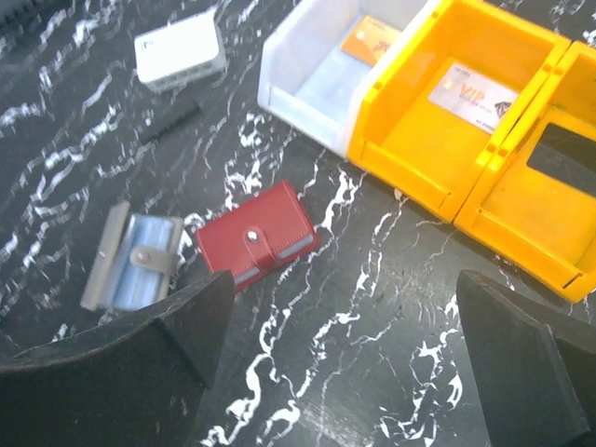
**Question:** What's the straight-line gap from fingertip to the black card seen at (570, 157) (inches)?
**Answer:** about 13.1 in

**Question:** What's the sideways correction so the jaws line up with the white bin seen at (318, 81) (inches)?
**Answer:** left by 1.2 in

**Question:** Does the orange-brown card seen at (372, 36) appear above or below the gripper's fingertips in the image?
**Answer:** above

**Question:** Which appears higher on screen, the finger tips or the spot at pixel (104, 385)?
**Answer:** the finger tips

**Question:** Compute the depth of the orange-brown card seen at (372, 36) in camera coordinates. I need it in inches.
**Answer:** about 18.1 in

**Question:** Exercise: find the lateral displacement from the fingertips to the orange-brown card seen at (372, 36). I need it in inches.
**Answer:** right by 1.3 in

